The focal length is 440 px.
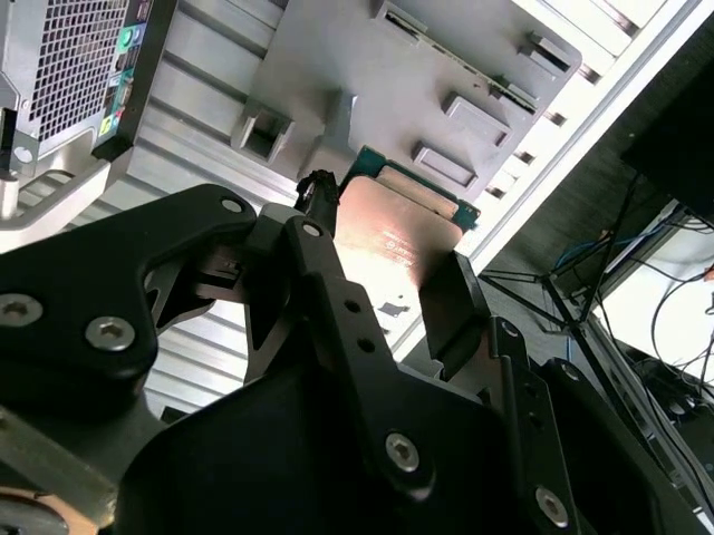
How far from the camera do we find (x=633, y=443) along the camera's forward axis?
0.325 ft

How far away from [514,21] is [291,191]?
0.228 m

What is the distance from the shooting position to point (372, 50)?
1.113ft

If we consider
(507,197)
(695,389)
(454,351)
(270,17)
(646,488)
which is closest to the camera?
(646,488)

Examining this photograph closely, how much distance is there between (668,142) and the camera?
3.689 feet

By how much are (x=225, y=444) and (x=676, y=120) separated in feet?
4.640

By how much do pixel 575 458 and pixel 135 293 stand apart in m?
0.101

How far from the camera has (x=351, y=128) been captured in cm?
37.2

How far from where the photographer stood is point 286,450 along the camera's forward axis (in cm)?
6.5

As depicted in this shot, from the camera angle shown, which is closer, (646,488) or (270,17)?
(646,488)

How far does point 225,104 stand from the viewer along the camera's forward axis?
1.207 feet

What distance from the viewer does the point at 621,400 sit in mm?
965

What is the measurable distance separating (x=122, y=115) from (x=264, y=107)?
11.5cm

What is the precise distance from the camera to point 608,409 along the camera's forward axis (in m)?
0.108

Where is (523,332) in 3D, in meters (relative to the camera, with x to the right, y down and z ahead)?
(0.635, 0.259, 1.666)

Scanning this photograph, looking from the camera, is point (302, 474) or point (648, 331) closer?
point (302, 474)

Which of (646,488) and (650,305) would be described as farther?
(650,305)

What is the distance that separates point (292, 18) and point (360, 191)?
9.90 inches

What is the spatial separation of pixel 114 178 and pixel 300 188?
273 mm

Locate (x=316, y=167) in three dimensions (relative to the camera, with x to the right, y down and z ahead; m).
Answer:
(-0.022, -0.053, 0.245)

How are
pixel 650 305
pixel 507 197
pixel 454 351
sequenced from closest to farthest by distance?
pixel 454 351
pixel 507 197
pixel 650 305

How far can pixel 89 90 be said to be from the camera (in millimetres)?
287

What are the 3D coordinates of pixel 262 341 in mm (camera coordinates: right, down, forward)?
(-23, 19, 109)
